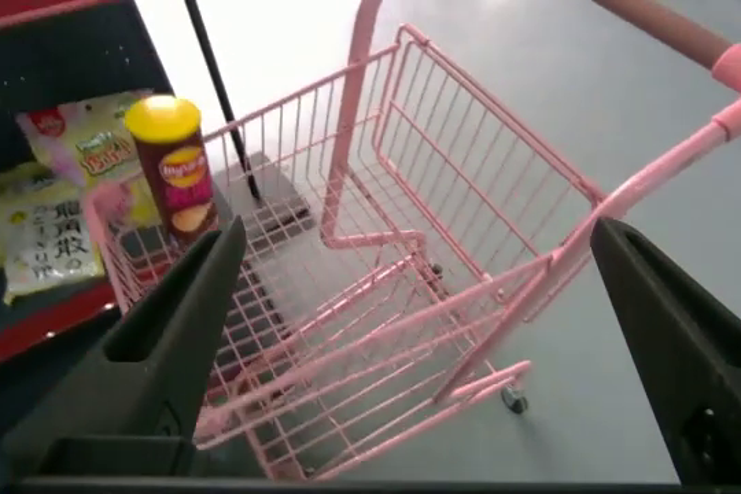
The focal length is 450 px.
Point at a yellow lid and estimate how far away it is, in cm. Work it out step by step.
Pixel: (161, 118)
Endpoints: (125, 119), (199, 119)
Span in the image = 199 - 125 = 74 px
Physical span ~ 6.7 cm
Distance = focal length * physical span / span in the image = 450 * 6.7 / 74 = 40.7 cm
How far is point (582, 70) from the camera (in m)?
1.980
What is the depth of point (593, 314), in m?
1.267
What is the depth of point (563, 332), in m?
1.235
